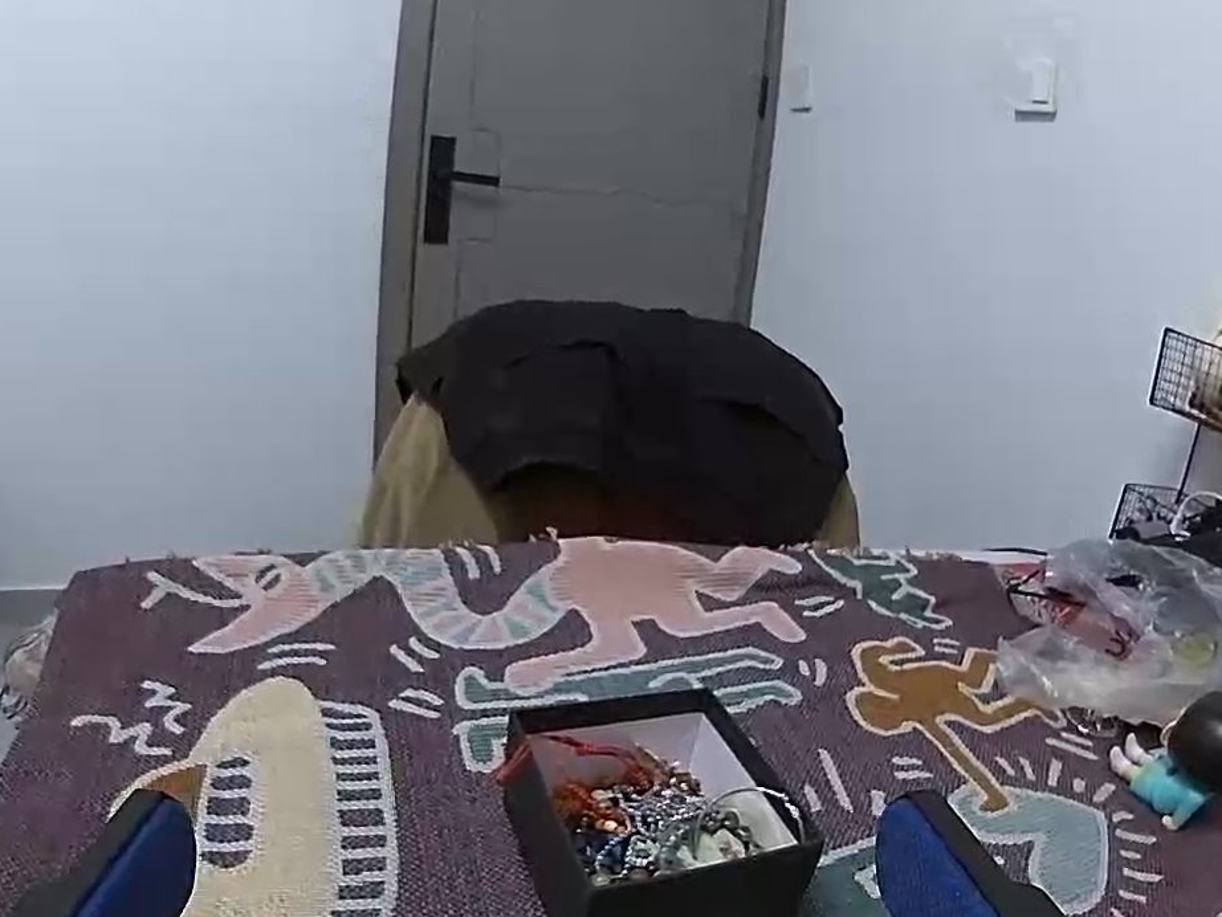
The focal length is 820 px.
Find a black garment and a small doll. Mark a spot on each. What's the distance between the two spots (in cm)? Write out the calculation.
Black garment: pixel (696, 422), depth ≈ 83.5 cm
Small doll: pixel (1204, 757), depth ≈ 35.4 cm
Difference in the image plane ≈ 34.8 cm
Depth difference = 83.5 − 35.4 = 48.1 cm
Total distance = √(difference in the image plane² + depth difference²) = √(34.8² + 48.1²) = 59.4 cm
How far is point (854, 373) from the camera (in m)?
1.518
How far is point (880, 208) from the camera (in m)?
1.379
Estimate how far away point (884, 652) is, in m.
0.559
